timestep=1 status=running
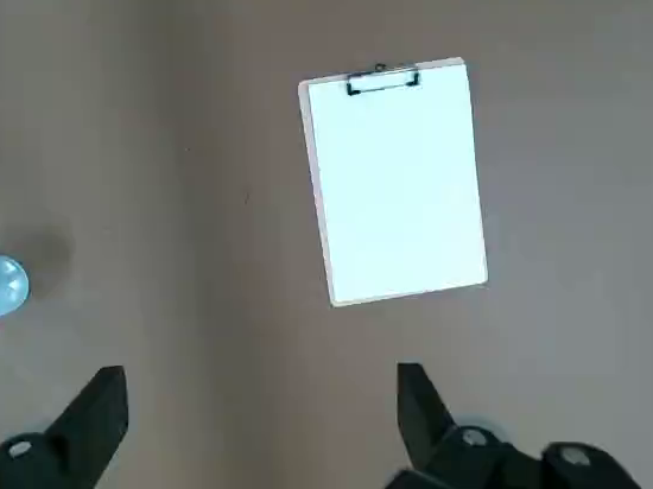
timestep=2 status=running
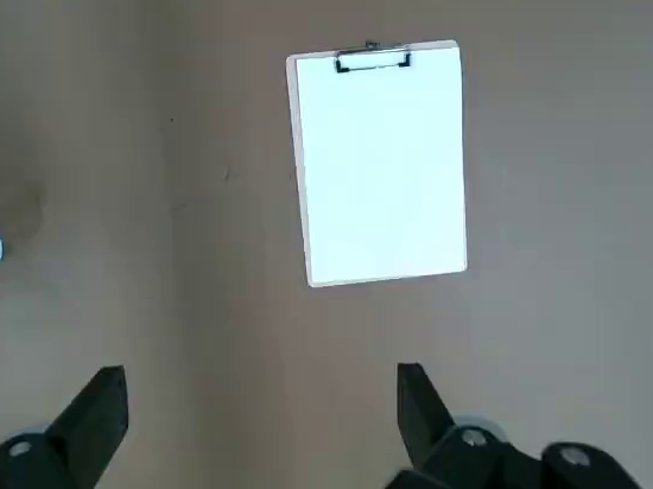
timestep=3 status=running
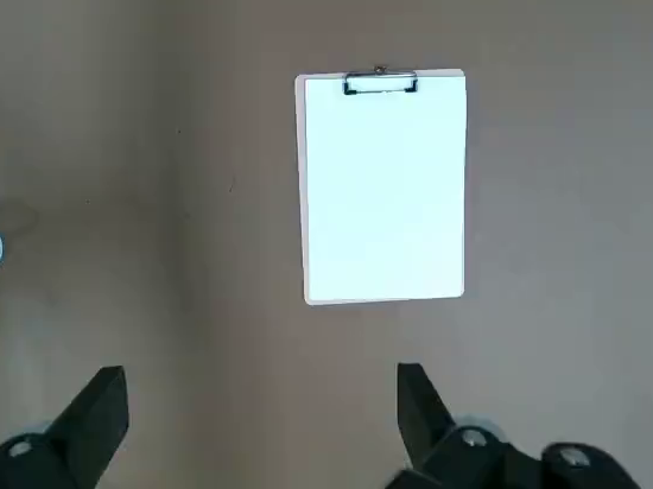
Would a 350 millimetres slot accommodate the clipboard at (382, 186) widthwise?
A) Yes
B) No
A) Yes
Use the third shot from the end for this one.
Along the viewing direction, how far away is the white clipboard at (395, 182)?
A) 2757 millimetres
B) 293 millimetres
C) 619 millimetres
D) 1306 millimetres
C) 619 millimetres
